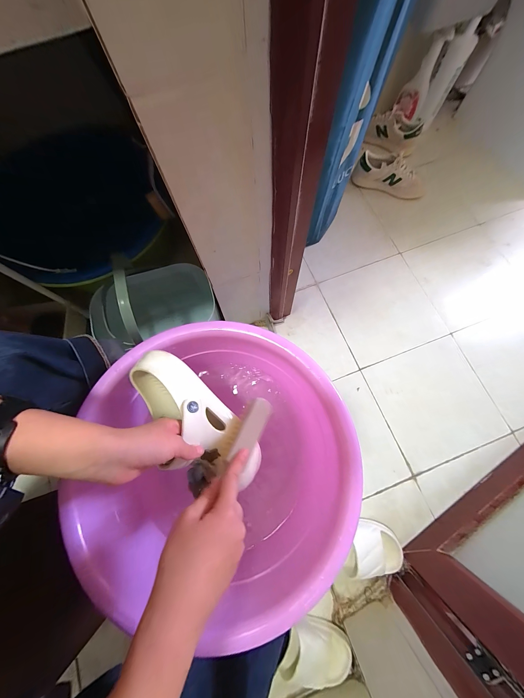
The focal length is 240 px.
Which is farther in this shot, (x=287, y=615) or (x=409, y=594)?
(x=409, y=594)

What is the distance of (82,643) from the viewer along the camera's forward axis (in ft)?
1.50

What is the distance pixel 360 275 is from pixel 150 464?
2.520 feet

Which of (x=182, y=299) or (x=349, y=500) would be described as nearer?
(x=349, y=500)

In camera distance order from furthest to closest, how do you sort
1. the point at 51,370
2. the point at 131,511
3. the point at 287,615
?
1. the point at 131,511
2. the point at 51,370
3. the point at 287,615

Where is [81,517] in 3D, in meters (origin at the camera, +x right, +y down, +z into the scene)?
(-0.248, 0.231, 0.328)

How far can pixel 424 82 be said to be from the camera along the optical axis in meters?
0.82

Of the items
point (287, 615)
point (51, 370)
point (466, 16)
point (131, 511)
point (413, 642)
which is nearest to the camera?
point (287, 615)

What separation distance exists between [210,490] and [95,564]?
208 mm

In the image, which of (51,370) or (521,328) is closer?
(51,370)

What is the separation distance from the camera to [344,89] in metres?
0.40

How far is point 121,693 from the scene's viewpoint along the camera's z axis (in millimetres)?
160

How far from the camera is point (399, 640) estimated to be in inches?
18.04

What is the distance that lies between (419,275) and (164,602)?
937 mm

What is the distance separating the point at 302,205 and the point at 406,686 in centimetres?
79.2

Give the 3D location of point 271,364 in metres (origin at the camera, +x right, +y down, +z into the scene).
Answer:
(0.017, 0.028, 0.428)

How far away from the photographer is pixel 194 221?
0.33 metres

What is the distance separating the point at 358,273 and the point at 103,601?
2.953 feet

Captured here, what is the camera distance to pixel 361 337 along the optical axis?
2.375 feet

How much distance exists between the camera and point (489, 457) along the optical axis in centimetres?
62.8

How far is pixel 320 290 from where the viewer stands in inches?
29.83

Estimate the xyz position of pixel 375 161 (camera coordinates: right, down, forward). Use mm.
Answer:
(401, -662, 844)

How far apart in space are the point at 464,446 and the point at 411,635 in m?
0.41
